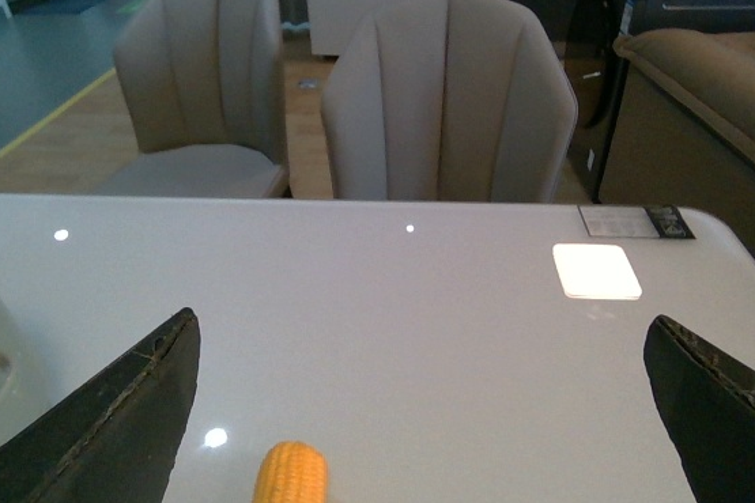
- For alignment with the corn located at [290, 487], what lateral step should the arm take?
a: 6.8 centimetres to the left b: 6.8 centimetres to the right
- a
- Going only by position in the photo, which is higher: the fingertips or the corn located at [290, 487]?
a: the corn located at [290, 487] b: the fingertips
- b
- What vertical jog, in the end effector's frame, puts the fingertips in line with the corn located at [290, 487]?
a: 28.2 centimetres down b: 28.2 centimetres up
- a
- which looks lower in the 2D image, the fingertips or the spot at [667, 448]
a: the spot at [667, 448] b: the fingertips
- a
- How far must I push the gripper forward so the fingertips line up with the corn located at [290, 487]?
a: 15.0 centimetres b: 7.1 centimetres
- a
